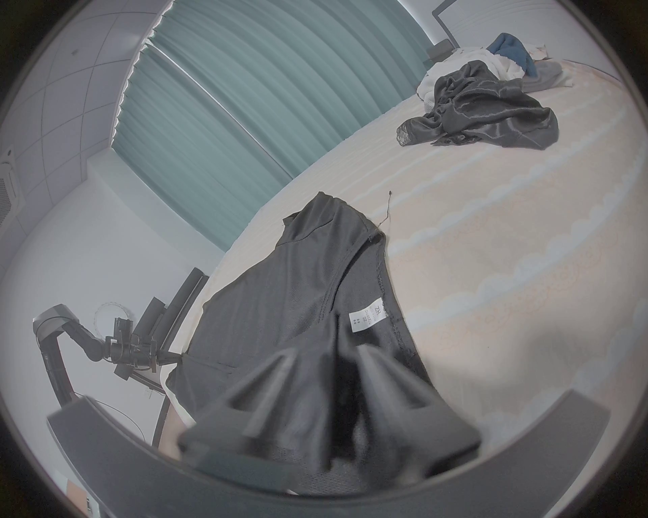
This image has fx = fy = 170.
What distance is the spot at pixel (252, 194) from the camera at? Roughly is fine.
Answer:
1.8 meters.
Checking: how far is the spot at pixel (292, 155) from my camera right now? Roughly is fine.
Answer:
1.5 meters.
Depth comparison between the spot at pixel (388, 136) and the spot at pixel (303, 146): which is farther?
Answer:
The spot at pixel (303, 146).
Taking the spot at pixel (388, 253) as the reference, how far behind it is the spot at pixel (204, 263) in depth? Roughly is fine.
Answer:
2.0 meters.
Is the spot at pixel (365, 299) nearer than 0.075 meters to the camera or not?
Answer:
No.
